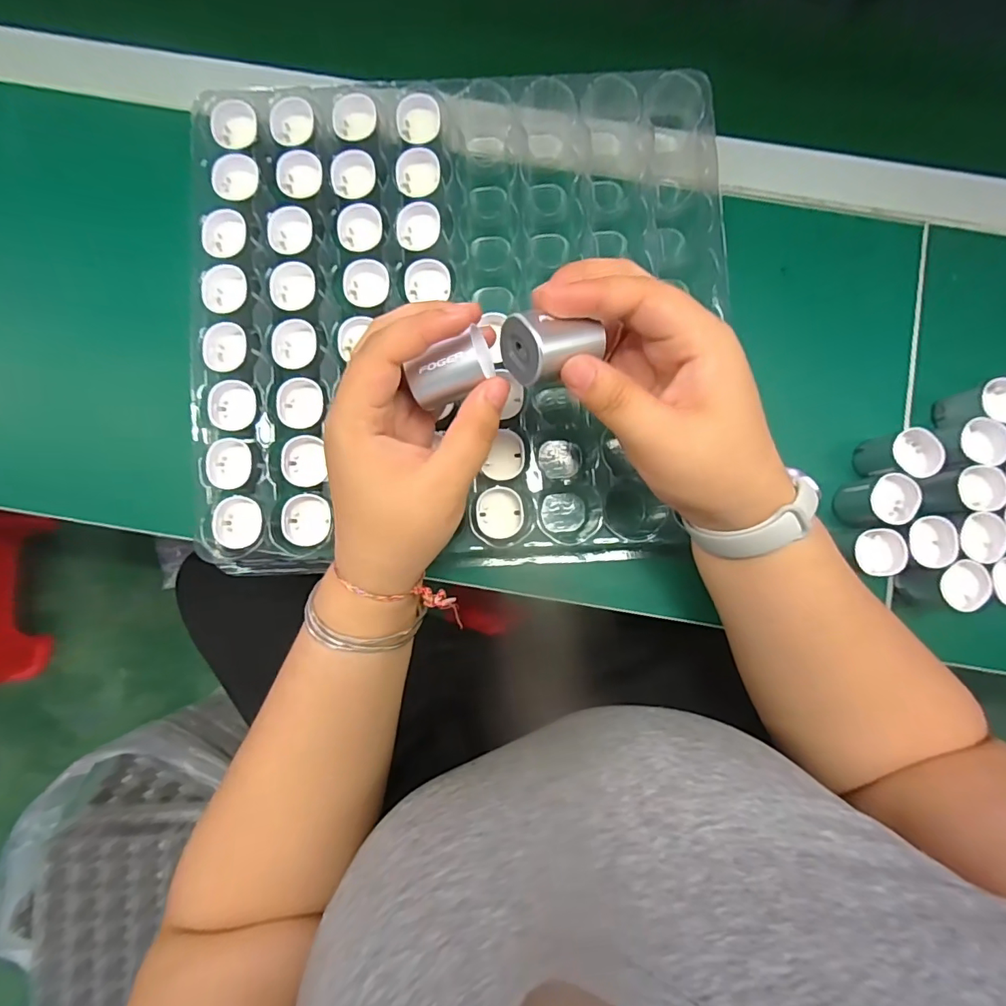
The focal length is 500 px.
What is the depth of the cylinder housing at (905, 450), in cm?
31.9
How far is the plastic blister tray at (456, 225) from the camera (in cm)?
32.6
